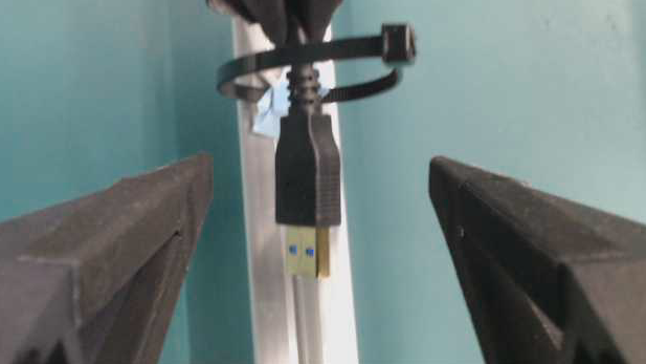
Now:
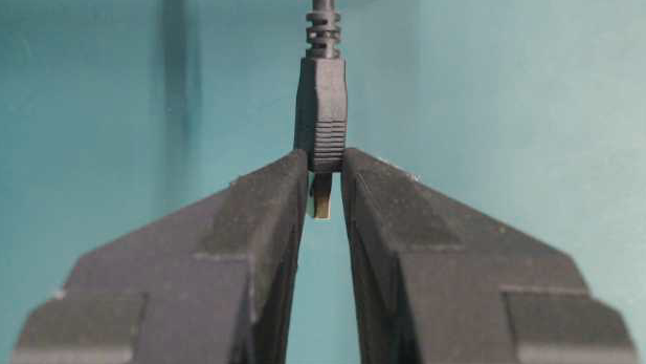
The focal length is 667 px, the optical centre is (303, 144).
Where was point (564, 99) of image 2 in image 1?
out of view
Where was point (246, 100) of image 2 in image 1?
out of view
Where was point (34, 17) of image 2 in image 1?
out of view
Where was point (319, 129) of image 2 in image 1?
moved
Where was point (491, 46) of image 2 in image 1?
out of view
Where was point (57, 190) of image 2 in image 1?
out of view
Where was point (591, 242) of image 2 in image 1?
out of view
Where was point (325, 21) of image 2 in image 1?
moved
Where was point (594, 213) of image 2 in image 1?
out of view
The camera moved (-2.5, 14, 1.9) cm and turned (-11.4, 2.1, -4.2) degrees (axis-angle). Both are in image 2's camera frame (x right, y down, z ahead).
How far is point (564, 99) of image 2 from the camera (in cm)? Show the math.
Same point in image 1: out of view, so can't triangulate
Depth ≈ 22.5 cm
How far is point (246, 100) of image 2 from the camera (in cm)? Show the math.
Same point in image 1: out of view, so can't triangulate
Depth ≈ 21.4 cm
